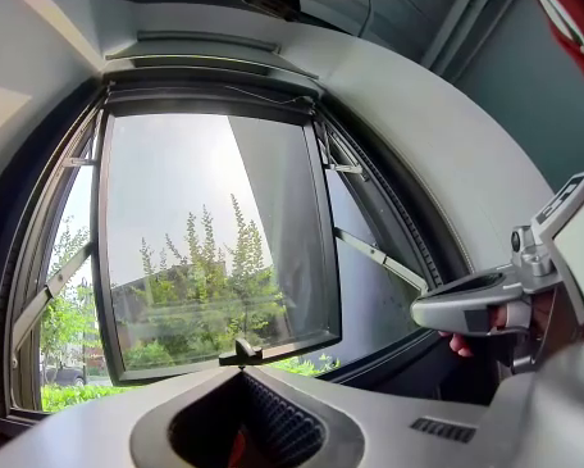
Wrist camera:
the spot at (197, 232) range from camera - 47.7 centimeters
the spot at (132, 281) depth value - 36.6 centimeters
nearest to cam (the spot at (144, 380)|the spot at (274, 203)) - the spot at (144, 380)
